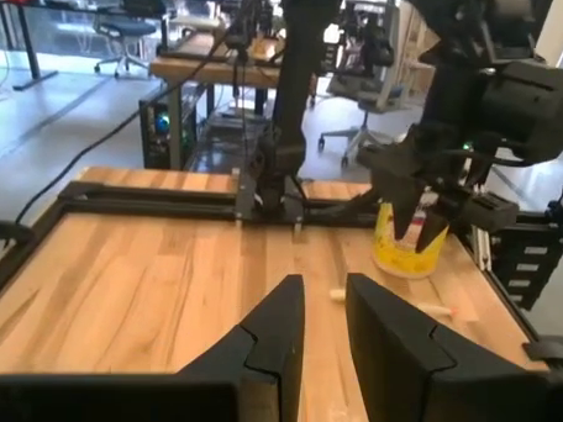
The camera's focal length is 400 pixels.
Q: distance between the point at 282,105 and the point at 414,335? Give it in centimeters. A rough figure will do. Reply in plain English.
About 58 centimeters.
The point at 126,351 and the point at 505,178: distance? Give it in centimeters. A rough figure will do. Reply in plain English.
Best guess: 337 centimeters.
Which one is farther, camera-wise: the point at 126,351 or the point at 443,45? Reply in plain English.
The more distant is the point at 126,351.
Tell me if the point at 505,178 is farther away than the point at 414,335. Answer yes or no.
yes
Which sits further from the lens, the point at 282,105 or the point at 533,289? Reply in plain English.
The point at 533,289 is farther.
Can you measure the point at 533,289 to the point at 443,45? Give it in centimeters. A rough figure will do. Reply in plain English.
That's roughly 68 centimeters.
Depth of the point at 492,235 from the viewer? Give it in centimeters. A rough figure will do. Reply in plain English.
Roughly 77 centimeters.
